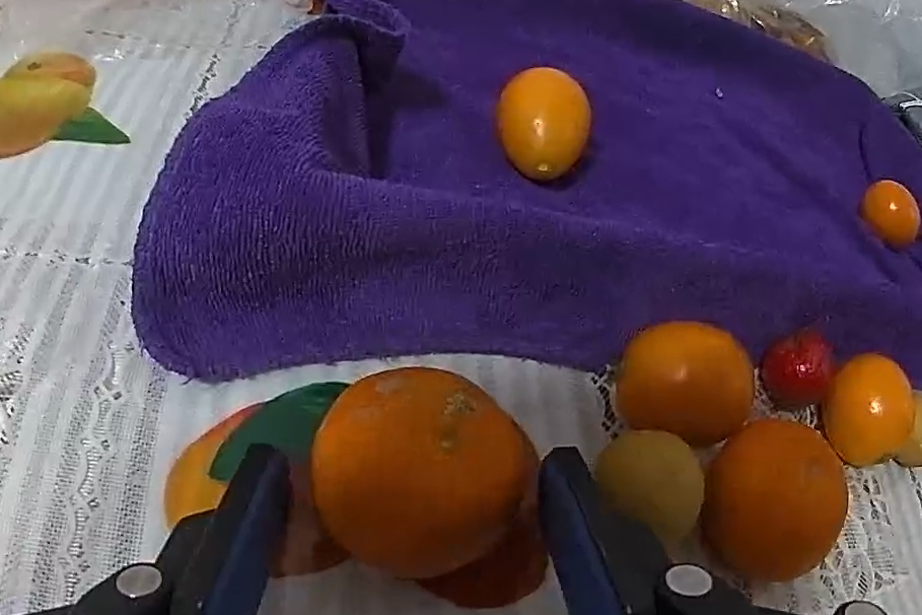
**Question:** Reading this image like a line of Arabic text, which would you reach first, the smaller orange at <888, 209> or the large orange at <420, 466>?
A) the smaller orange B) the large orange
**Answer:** A) the smaller orange

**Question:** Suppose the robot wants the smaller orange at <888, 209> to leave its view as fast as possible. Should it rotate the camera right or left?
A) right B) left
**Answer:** B) left

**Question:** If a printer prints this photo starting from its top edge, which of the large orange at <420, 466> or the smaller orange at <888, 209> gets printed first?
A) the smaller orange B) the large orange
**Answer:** A) the smaller orange

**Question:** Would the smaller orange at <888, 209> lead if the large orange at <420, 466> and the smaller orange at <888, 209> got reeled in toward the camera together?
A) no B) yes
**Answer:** A) no

